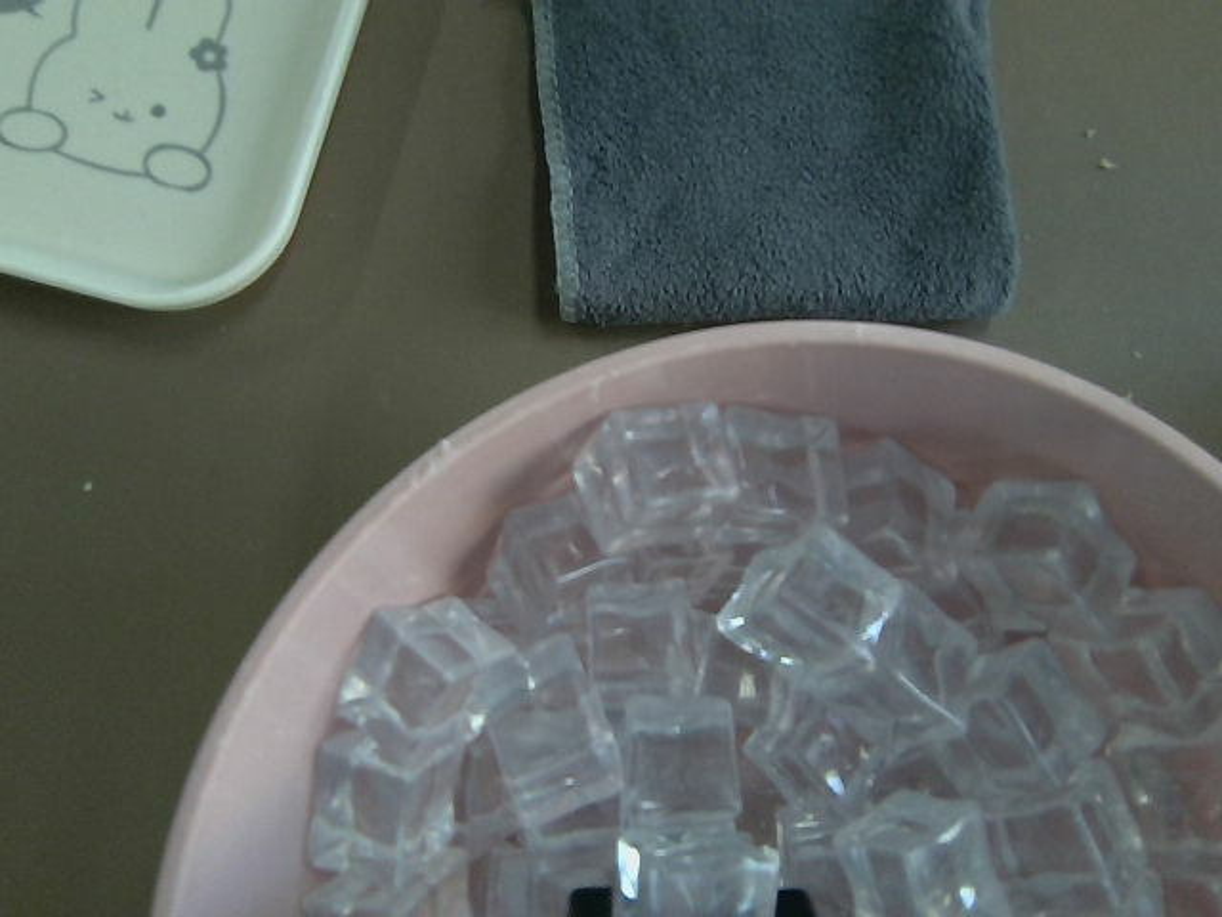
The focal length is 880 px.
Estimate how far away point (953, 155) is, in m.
0.23
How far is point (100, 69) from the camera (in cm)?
24.4
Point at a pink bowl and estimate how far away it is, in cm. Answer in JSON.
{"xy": [986, 411], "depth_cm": 16.0}
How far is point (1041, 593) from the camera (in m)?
0.17
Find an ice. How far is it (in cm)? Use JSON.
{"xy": [913, 854], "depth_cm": 16.4}
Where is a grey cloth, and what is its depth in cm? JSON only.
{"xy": [760, 157], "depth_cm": 23.8}
